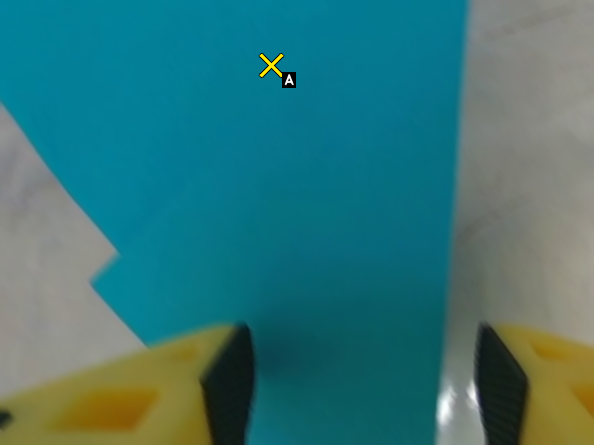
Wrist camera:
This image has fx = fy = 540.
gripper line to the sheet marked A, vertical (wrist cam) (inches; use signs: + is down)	-1.5
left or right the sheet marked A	left
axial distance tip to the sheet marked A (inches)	1.8
